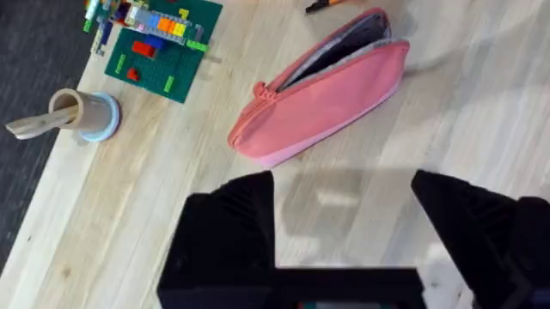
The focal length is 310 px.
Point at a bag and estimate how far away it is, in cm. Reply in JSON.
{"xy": [342, 78], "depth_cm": 33.2}
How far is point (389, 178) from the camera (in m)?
0.387
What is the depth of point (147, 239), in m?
0.467
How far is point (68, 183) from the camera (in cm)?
51.6
